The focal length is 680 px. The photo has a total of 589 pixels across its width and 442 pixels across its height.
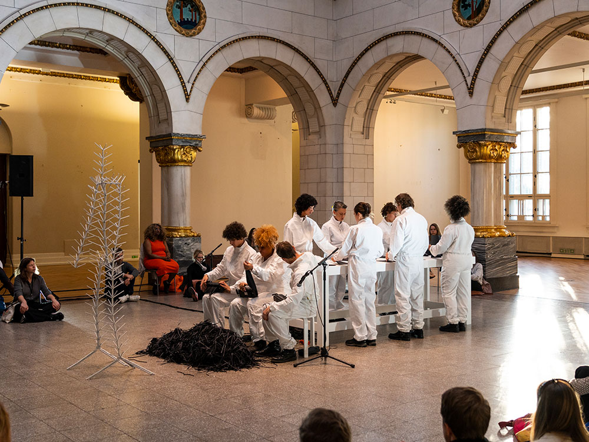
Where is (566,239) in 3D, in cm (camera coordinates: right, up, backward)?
(660, -46, -1641)

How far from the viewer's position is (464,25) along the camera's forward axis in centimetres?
962

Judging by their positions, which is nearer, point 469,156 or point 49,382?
point 49,382

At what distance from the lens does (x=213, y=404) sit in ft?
15.0

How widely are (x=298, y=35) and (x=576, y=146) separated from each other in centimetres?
851

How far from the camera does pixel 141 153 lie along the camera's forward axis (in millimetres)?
12500

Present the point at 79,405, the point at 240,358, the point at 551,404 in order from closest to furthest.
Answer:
the point at 551,404 → the point at 79,405 → the point at 240,358

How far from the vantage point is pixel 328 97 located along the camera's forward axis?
1150 centimetres

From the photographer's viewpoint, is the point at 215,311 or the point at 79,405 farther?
the point at 215,311

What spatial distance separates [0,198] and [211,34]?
659 centimetres

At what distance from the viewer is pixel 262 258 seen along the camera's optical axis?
6.26m

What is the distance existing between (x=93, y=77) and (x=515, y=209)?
35.8 ft

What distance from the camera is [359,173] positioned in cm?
1173

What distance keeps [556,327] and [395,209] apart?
2169 mm

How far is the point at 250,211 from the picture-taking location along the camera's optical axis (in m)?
13.8

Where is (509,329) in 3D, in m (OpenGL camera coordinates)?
(2.26, -1.14, -7.10)

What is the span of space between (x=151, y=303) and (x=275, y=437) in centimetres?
563

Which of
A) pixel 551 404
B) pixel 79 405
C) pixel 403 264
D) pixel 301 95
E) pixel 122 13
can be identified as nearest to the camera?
pixel 551 404

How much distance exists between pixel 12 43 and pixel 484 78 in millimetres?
6336

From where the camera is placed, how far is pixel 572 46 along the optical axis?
37.5 ft

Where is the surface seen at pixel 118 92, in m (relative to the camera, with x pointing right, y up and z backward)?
(-4.05, 2.97, -15.58)

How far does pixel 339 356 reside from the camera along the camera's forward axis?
6.02 m

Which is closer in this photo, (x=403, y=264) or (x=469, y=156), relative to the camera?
(x=403, y=264)
